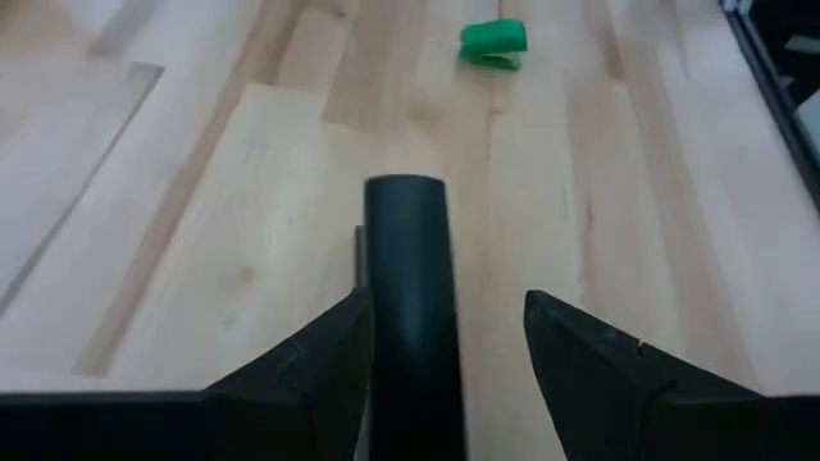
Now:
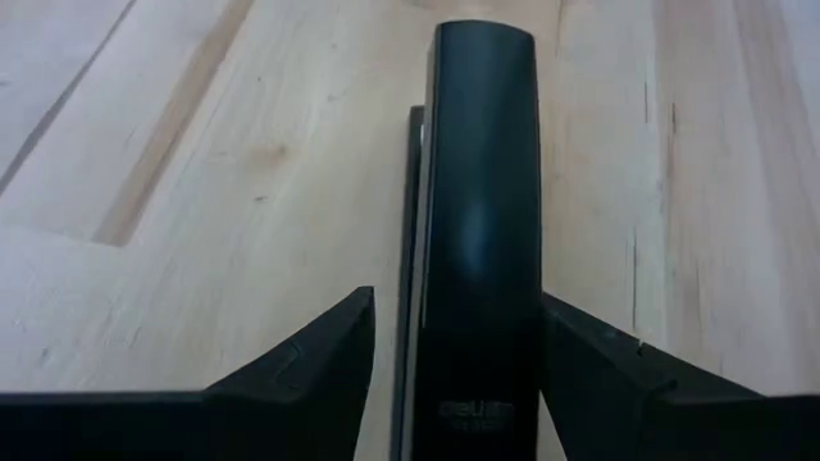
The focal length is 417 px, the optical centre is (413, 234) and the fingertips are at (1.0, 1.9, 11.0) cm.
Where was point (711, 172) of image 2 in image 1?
[624, 259]
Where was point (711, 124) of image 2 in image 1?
[621, 218]
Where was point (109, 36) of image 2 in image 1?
[91, 178]
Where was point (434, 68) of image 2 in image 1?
[366, 207]
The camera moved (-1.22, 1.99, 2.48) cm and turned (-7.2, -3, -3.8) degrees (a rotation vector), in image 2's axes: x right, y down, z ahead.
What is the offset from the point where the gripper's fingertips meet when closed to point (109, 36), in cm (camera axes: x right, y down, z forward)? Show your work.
Match in image 1: (91, 178)
Lens distortion: small
Corrected for the turn = (91, 178) rotated by (7.2, 3, 3.8) degrees = (122, 106)
Shift in y = 106 - 36 = 70 px
Pixels from centre = 106 - 234 = -128 px
Depth = (focal length * move down - pixels from centre * move ahead) / shift = (417 * 1.99 - (-128) * 2.48) / 70 = (829.83 - (-317.44)) / 70 = 1147.27 / 70 = 16.4 cm
Right of the camera ~ -12.2 cm
Down from the camera ~ -7.9 cm
Offset = (right, down, depth) - fingertips = (-12.2, -7.9, 16.4) - (1.0, 1.9, 11.0) = (-13.2, -9.8, 5.4) cm
If I closed now, would that point be between the fingertips? no
